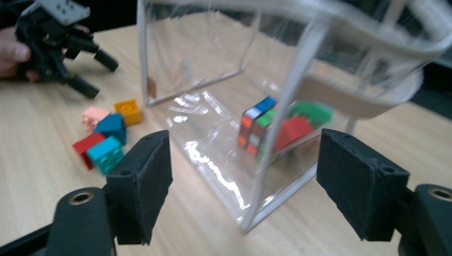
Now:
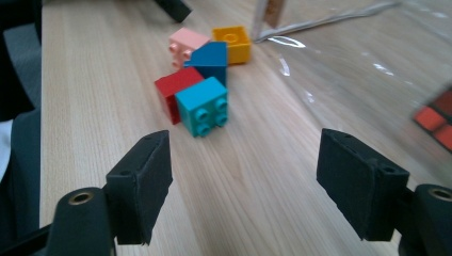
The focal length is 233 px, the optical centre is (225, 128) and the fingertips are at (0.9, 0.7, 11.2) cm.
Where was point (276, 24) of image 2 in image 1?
[155, 96]
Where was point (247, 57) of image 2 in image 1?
[141, 118]
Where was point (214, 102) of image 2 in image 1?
[113, 152]
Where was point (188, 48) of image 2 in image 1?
[95, 120]
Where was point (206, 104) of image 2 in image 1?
[107, 154]
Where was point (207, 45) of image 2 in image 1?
[108, 117]
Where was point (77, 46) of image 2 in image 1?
[6, 126]
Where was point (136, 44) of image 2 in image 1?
[58, 118]
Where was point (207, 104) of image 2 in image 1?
[108, 153]
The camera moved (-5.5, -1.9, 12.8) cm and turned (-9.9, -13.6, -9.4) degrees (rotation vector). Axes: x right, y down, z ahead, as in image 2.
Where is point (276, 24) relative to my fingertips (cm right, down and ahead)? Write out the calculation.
Match in image 1: (155, 96)
Lens distortion: small
Corrected for the turn = (155, 96) rotated by (9.9, 13.6, 9.4) degrees = (220, 49)
Disparity in x = 220 - 276 = -56 px
Pixels from centre = 220 - 225 = -5 px
Depth = (focal length · move right - pixels from centre · move ahead) / disparity = (233 · (-5.5) - (-5) · 12.8) / (-56) = (-1281.5 - (-64)) / (-56) = -1217.5 / (-56) = 21.7 cm
Right of the camera = (x - centre x) · depth / focal length = (276 - 225) · 21.7 / 233 = 4.7 cm
Down from the camera = (y - centre y) · depth / focal length = (24 - 128) · 21.7 / 233 = -9.7 cm
From the fingertips = (right, down, depth) - fingertips = (4.7, -9.7, 21.7) - (0.9, 0.7, 11.2) = (3.8, -10.4, 10.5) cm
Between the fingers? no
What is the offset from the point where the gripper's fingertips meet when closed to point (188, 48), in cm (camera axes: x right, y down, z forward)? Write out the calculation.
Match in image 1: (95, 120)
Lens distortion: small, but the shift is too small to rely on once the turn is undone
Depth ≈ 19.2 cm
Right of the camera = (x - centre x) · depth / focal length = (188 - 225) · 19.2 / 233 = -3.0 cm
Down from the camera = (y - centre y) · depth / focal length = (48 - 128) · 19.2 / 233 = -6.6 cm
From the fingertips = (right, down, depth) - fingertips = (-3.0, -6.6, 19.2) - (0.9, 0.7, 11.2) = (-3.9, -7.3, 8.0) cm
Between the fingers? no
